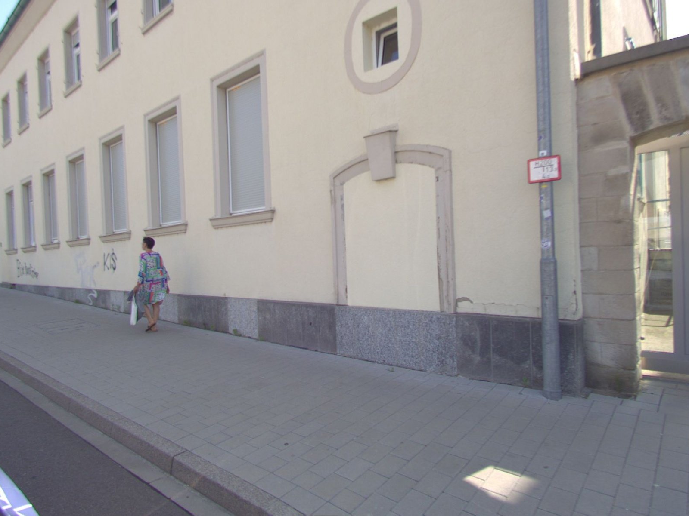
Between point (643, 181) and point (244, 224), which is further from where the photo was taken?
point (244, 224)

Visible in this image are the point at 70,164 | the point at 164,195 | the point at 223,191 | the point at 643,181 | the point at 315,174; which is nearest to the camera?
the point at 643,181

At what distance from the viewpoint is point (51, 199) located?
13290 mm

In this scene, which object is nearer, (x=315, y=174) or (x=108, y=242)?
(x=315, y=174)

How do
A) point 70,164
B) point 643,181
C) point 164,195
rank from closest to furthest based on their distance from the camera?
point 643,181
point 164,195
point 70,164

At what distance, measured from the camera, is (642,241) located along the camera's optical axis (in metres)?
3.64

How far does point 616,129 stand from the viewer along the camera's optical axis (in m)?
3.68

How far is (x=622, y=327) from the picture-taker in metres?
3.75

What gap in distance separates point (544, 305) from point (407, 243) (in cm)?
152

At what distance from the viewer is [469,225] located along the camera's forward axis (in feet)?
14.2

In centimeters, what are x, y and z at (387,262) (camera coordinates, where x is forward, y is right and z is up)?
(494, 49, -5)

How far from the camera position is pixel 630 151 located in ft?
11.9

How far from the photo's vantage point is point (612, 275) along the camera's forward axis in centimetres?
376

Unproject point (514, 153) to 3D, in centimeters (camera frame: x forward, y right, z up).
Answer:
(404, 157, 94)

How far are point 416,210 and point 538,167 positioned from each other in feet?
4.37

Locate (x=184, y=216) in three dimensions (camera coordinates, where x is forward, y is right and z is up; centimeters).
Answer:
(781, -294, 74)

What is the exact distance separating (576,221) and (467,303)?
1217 mm

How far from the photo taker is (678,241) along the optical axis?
160 inches

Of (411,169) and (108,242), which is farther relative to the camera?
(108,242)

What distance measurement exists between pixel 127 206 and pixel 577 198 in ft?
28.6

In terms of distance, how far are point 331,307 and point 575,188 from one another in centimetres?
304

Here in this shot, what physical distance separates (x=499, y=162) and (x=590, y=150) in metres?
0.74

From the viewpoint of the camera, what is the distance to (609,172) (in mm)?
3722
